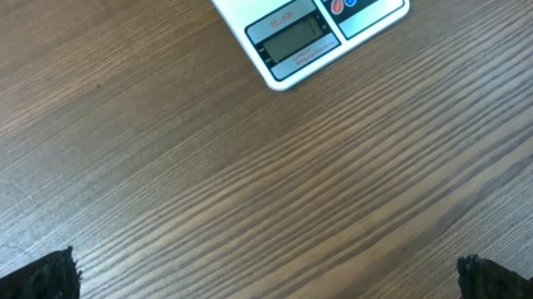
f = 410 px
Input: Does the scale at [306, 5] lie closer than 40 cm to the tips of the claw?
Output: yes
